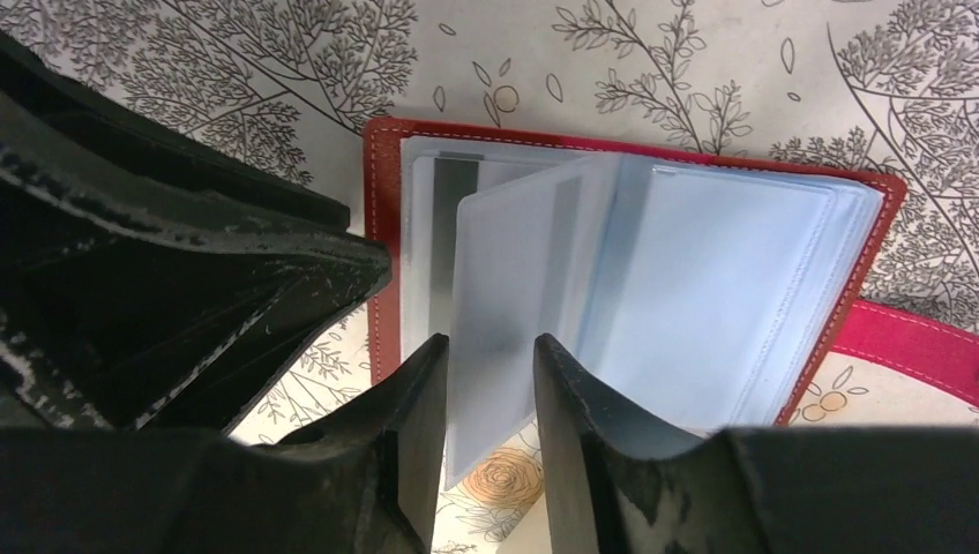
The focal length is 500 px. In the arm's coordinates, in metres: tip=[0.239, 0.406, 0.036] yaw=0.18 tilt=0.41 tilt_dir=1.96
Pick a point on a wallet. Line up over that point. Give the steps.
Wallet: at (681, 259)
Going straight down, the gripper lands at: (491, 343)
Offset right in the image ≈ 0.056 m
Offset up in the image ≈ 0.021 m
Image right, in the arm's axes = (cos(yaw), sin(yaw)) = (cos(0.18), sin(0.18)) = (0.984, 0.179)
Image up, in the arm's axes = (-sin(yaw), cos(yaw)) = (-0.179, 0.984)
Move = offset right × image right + offset up × image up = 0.056 × (0.984, 0.179) + 0.021 × (-0.179, 0.984) = (0.051, 0.031) m
Goal = tip + move = (0.239, 0.406) + (0.051, 0.031) = (0.290, 0.437) m
Distance to move = √(0.051² + 0.031²) = 0.060 m
Lined up to begin with (within 0.02 m)? 0.060 ≥ 0.02, so no
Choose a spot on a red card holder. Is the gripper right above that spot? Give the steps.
Red card holder: at (386, 132)
Going straight down, the gripper lands at: (491, 343)
Offset right in the image ≈ -0.033 m
Offset up in the image ≈ 0.058 m
Image right, in the arm's axes = (cos(yaw), sin(yaw)) = (cos(0.18), sin(0.18)) = (0.984, 0.179)
Image up, in the arm's axes = (-sin(yaw), cos(yaw)) = (-0.179, 0.984)
Move = offset right × image right + offset up × image up = -0.033 × (0.984, 0.179) + 0.058 × (-0.179, 0.984) = (-0.043, 0.051) m
Goal = tip + move = (0.239, 0.406) + (-0.043, 0.051) = (0.196, 0.457) m
Distance to move = √((-0.043)² + 0.051²) = 0.067 m
Lined up (within 0.02 m)? 0.067 ≥ 0.02, so no
